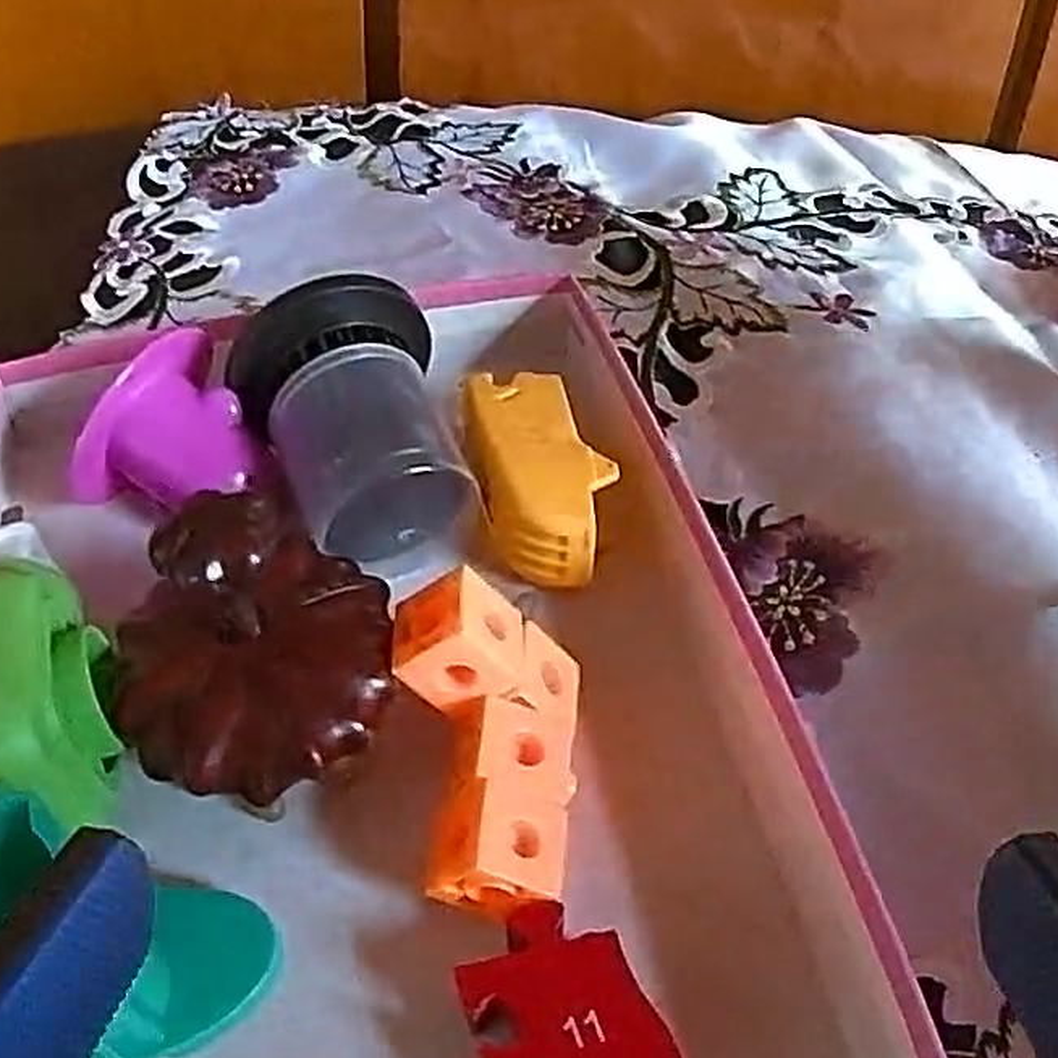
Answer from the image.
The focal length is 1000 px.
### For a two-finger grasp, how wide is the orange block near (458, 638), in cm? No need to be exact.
Approximately 3 centimetres

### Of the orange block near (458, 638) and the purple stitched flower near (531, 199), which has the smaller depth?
The orange block

